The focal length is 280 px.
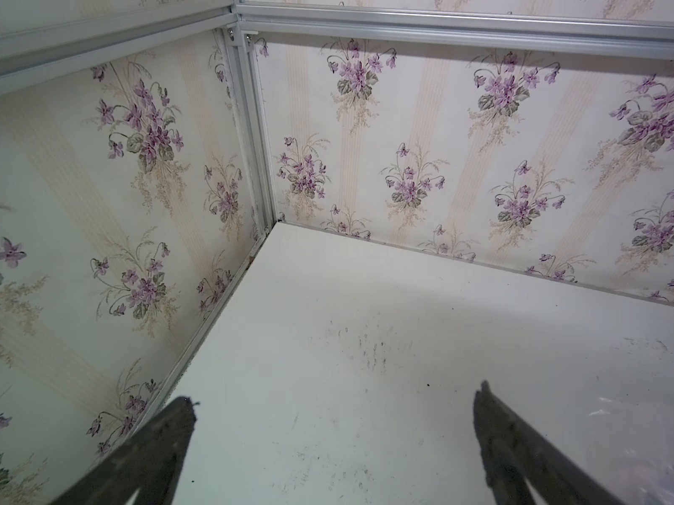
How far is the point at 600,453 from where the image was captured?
37.8 centimetres

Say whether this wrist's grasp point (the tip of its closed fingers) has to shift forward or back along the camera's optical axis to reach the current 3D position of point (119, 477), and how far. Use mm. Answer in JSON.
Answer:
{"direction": "back", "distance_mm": 33}

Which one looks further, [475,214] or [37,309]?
[475,214]

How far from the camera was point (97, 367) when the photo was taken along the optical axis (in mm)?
351

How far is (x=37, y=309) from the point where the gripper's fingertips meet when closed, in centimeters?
34.3

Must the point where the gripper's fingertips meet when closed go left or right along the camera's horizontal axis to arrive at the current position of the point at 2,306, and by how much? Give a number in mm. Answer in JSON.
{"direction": "left", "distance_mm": 296}

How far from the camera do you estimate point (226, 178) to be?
0.522 m

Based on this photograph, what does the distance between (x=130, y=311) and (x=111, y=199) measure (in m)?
0.147

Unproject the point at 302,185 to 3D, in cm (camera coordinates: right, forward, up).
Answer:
(-7.7, 62.0, 13.8)

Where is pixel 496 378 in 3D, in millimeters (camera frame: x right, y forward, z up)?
(245, 442, -182)

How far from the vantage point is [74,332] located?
0.315 m

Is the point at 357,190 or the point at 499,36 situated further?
the point at 357,190

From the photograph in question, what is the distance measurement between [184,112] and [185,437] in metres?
0.421

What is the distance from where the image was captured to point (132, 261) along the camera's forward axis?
36.8 cm

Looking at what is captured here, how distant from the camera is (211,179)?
0.480 metres

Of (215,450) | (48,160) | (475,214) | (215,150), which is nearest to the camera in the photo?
(48,160)

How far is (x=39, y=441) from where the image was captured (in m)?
0.304

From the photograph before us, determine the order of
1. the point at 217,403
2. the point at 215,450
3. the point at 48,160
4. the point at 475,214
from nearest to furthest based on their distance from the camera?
the point at 48,160 < the point at 215,450 < the point at 217,403 < the point at 475,214

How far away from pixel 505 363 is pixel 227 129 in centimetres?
59.1

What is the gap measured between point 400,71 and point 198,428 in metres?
0.573

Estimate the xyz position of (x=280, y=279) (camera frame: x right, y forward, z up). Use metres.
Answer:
(-0.112, 0.562, -0.050)

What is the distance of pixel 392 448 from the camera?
377 millimetres

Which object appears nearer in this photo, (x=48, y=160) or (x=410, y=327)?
(x=48, y=160)

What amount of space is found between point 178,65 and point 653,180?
0.734m

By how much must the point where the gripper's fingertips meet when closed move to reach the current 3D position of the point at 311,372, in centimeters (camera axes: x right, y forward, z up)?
(-3.9, 34.6, -12.4)

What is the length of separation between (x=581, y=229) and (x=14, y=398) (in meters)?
0.832

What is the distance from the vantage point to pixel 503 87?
16.98 inches
